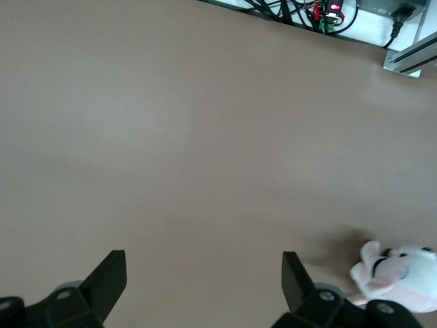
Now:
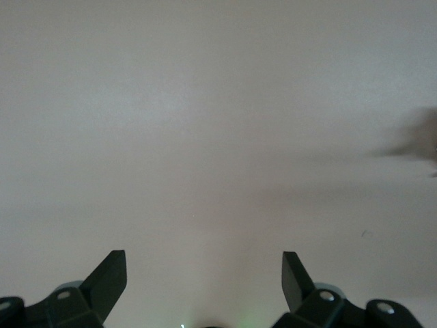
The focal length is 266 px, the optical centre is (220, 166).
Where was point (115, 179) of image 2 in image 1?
[23, 203]
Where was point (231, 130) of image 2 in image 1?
[156, 191]
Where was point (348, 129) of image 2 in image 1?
[272, 225]
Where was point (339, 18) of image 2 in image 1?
[290, 117]
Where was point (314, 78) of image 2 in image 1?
[252, 166]
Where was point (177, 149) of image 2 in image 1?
[97, 193]
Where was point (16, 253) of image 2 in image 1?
out of view
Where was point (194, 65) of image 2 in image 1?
[139, 117]
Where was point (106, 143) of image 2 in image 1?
[26, 165]
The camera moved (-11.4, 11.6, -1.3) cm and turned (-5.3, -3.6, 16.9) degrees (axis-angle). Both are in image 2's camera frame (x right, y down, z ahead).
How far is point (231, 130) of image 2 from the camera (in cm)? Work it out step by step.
Match in image 1: (156, 191)
Lens distortion: small
With the camera's turn undone = (156, 191) rotated by (5.3, 3.6, -16.9) degrees = (180, 181)
Disparity in x = 180 − 231 = -51 px
Pixels from centre = 180 − 220 = -40 px
Depth = (focal length × move right − pixels from centre × move ahead) / disparity = (266 × (-11.4) − (-40) × (-1.3)) / (-51) = (-3032.4 − 52) / (-51) = -3084.4 / (-51) = 60.5 cm
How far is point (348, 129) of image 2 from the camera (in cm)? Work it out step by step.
Match in image 1: (272, 225)
Lens distortion: small
With the camera's turn undone = (272, 225) rotated by (5.3, 3.6, -16.9) degrees = (300, 181)
Disparity in y = 181 − 129 = 52 px
Pixels from centre = 181 − 166 = 15 px
Depth = (focal length × move down − pixels from centre × move ahead) / disparity = (266 × 11.6 − 15 × (-1.3)) / 52 = (3085.6 − (-19.5)) / 52 = 3105.1 / 52 = 59.7 cm
